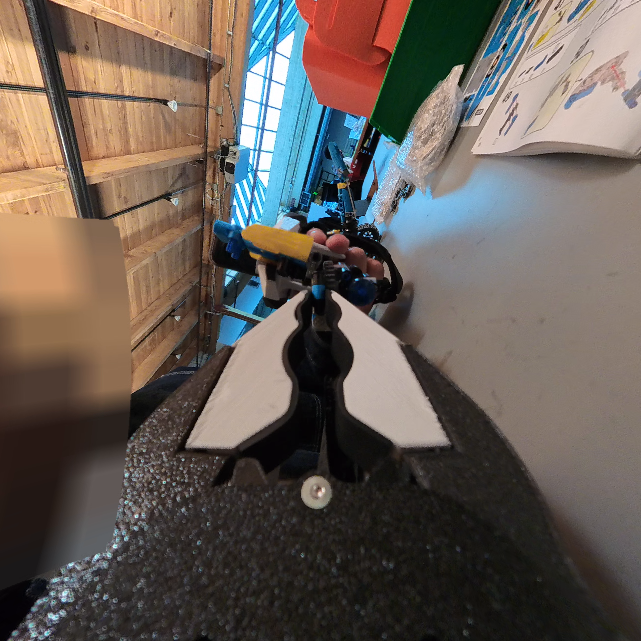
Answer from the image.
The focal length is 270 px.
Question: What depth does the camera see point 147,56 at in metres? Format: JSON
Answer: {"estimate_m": 3.06}

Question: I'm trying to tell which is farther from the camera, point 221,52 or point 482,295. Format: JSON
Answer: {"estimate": "point 221,52"}

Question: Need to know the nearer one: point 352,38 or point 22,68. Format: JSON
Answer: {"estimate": "point 352,38"}

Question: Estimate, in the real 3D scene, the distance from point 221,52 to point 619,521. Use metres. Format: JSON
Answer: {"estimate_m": 5.71}

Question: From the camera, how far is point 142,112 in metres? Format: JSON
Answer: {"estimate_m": 3.29}

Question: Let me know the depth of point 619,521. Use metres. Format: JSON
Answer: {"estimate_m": 0.08}

